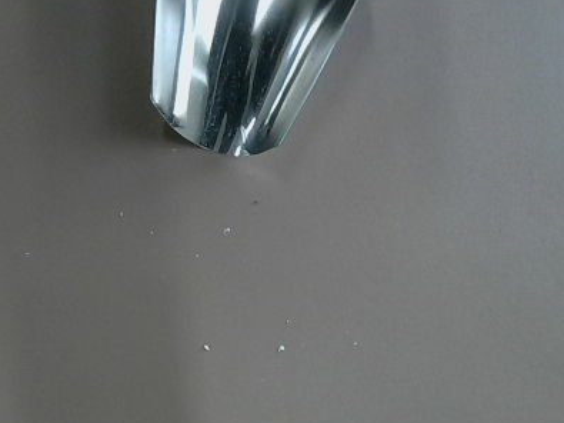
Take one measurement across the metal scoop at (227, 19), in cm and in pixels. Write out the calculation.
True size: about 9.0 cm
Endpoints: (155, 15), (343, 28)
Apparent size = sqrt((343 - 155)^2 + (28 - 15)^2) = 188 px
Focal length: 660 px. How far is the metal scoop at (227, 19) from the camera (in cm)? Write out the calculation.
Distance from the camera = focal length * true size / apparent size = 660 * 9.0 / 188 = 31.6 cm
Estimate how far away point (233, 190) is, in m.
0.34
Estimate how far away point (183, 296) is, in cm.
34.6
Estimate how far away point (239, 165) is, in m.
0.34
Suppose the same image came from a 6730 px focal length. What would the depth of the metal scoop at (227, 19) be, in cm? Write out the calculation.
Distance from the camera = focal length * true size / apparent size = 6730 * 9.0 / 188 = 322.2 cm
